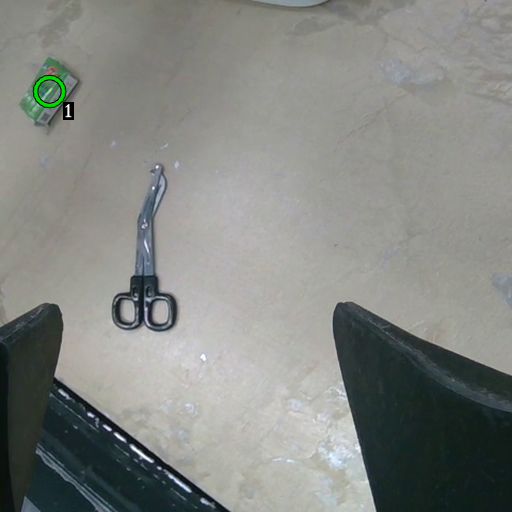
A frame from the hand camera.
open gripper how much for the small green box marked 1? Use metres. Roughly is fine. 0.04 metres
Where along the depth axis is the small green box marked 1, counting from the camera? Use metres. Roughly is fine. 0.44 metres
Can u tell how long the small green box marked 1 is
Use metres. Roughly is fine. 0.06 metres
